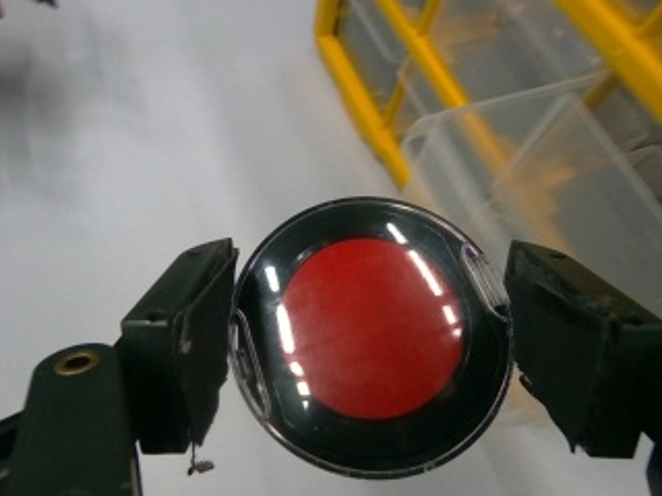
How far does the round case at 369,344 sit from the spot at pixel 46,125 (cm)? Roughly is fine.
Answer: I'd say 40 centimetres.
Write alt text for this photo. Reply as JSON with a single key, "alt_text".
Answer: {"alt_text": "Black gripper jaws holding a round black object with a red center above a pale surface, near a yellow frame with clear plastic bins"}
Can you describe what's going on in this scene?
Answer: Two dark gripper jaws are holding a round, shiny object with a red disc in the middle and a black surround. Below is a pale, plain surface, and at the upper right there is a yellow frame with clear plastic compartments.
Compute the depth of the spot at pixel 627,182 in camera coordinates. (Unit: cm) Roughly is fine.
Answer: Roughly 18 centimetres from the viewpoint.
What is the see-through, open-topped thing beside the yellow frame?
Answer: It is a clear plastic bin or drawer.
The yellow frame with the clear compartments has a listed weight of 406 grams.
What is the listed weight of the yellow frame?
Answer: The yellow frame's listed weight is 406 grams.
